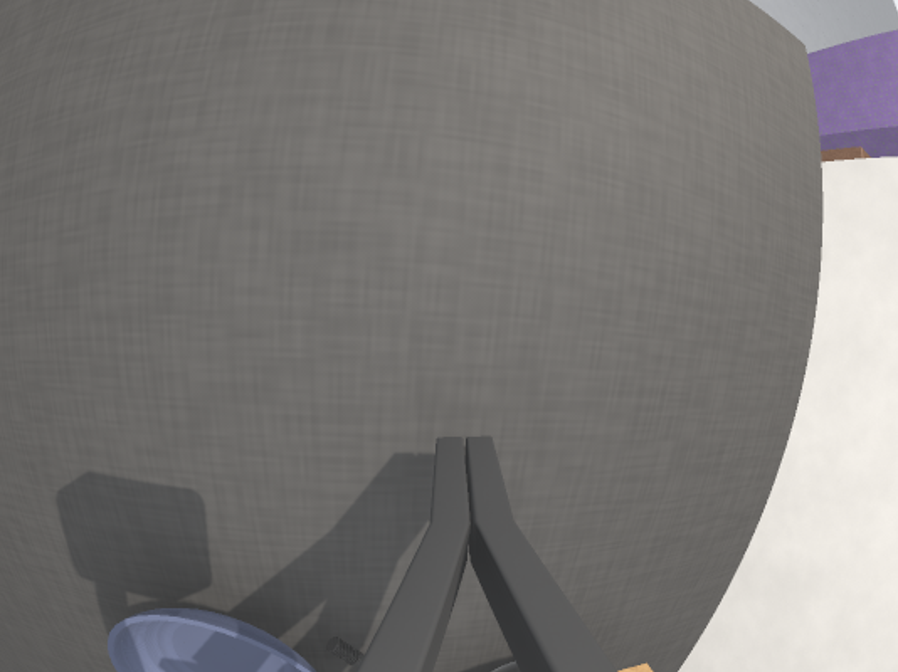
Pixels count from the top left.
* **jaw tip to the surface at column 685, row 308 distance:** 105 millimetres.
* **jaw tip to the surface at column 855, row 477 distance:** 418 millimetres.
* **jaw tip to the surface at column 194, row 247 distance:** 107 millimetres.
